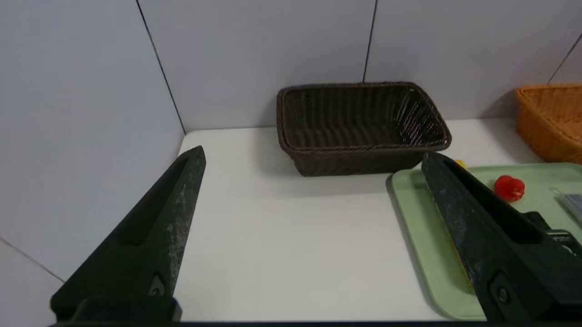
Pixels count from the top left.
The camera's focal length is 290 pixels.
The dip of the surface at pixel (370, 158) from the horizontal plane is 65 degrees.
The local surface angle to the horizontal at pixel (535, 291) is 89 degrees.
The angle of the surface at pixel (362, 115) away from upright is 8 degrees.
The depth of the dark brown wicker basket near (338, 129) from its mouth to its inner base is 9.1cm.
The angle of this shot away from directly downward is 44 degrees.
